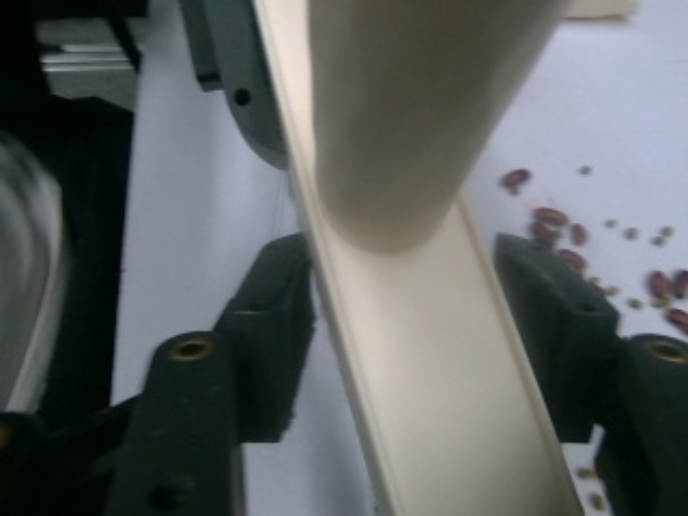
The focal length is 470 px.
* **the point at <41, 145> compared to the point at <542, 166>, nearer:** the point at <542, 166>
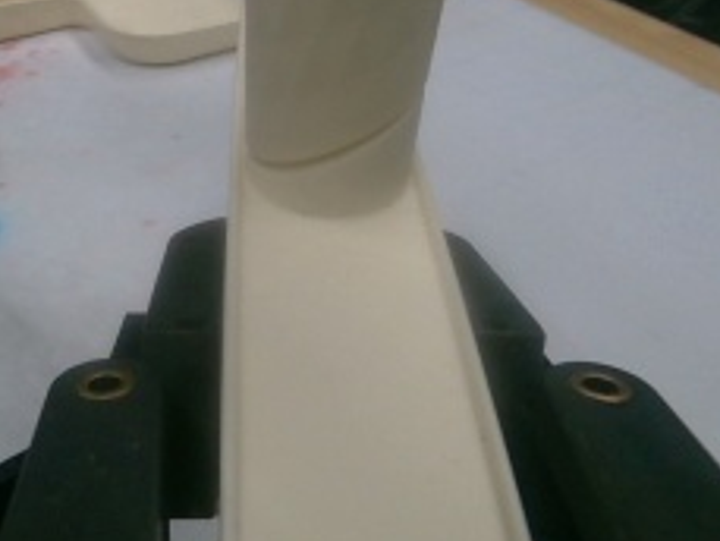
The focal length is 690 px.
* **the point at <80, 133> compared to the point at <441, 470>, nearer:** the point at <441, 470>
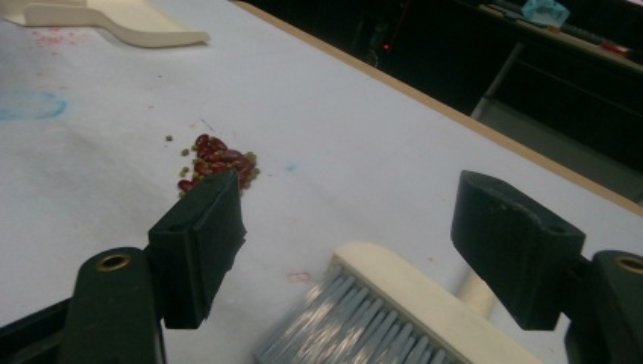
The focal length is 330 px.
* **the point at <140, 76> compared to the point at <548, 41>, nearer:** the point at <140, 76>
